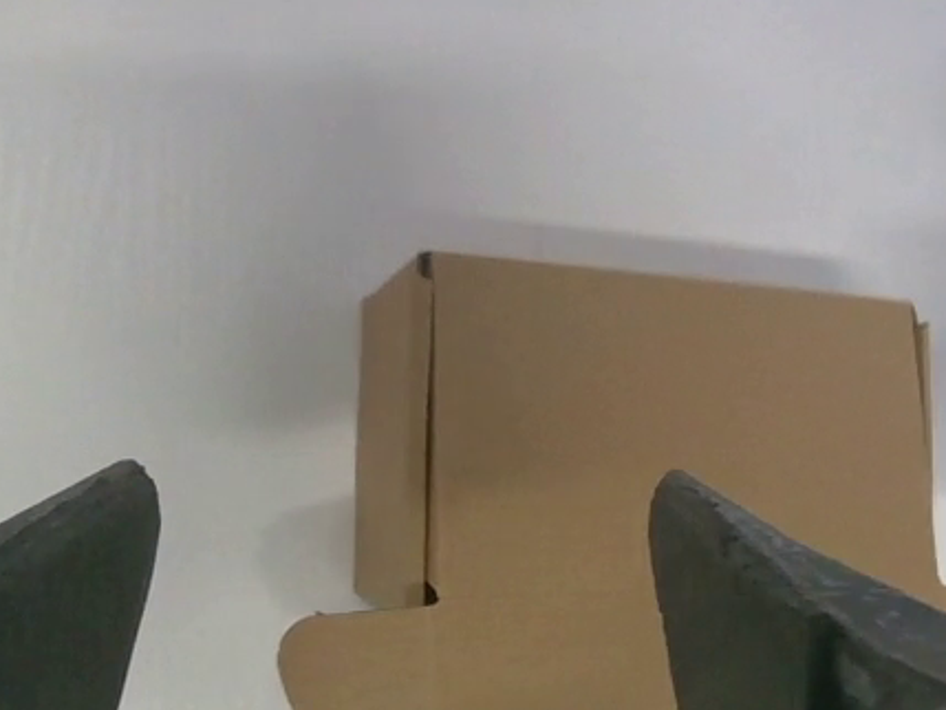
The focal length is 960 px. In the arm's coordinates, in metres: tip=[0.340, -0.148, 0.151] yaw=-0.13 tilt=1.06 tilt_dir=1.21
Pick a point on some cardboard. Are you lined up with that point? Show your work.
Cardboard: at (561, 380)
Spot straight below the gripper: (236, 485)
Offset right in the picture ≈ 0.077 m
Offset up in the picture ≈ 0.029 m
Picture right, in the arm's axes = (cos(yaw), sin(yaw)) = (cos(-0.13), sin(-0.13)) = (0.992, -0.130)
Picture up, in the arm's axes = (-sin(yaw), cos(yaw)) = (0.130, 0.992)
Move = offset right × picture right + offset up × picture up = 0.077 × (0.992, -0.130) + 0.029 × (0.130, 0.992) = (0.080, 0.019) m
New position = tip + move = (0.340, -0.148) + (0.080, 0.019) = (0.420, -0.129) m
Length of the move = √(0.080² + 0.019²) = 0.082 m
Lined up (within 0.02 m)? 0.082 ≥ 0.02, so no
